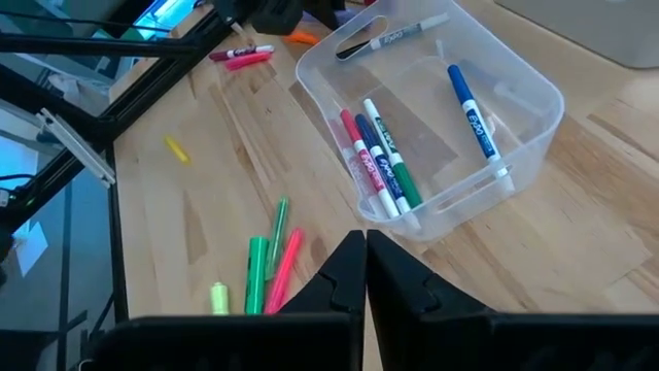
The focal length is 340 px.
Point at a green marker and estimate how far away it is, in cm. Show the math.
Location: (280, 217)
Edge pixels: (270, 280), (284, 195)
Span in pixels = sqrt((284 - 270)^2 + (280 - 195)^2) = 86 px
Physical span ≈ 8.8 cm
Distance = focal length * physical span / span in pixels = 340 * 8.8 / 86 = 34.8 cm
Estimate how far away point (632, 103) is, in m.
0.245
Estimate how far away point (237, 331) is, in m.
0.035
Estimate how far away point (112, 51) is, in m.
0.505
